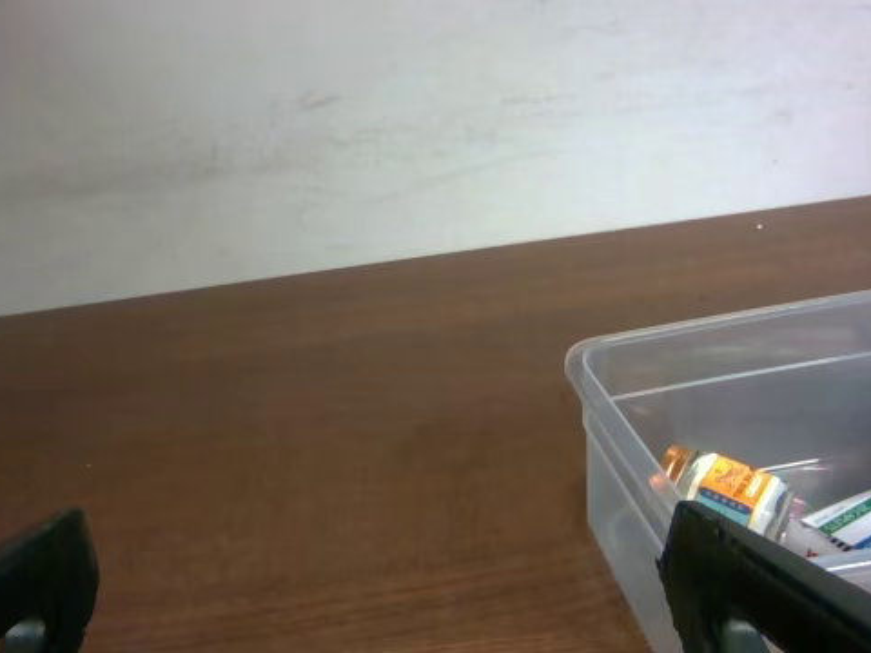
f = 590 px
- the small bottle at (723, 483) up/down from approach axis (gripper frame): down by 4.0 in
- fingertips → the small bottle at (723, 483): 8.7 in
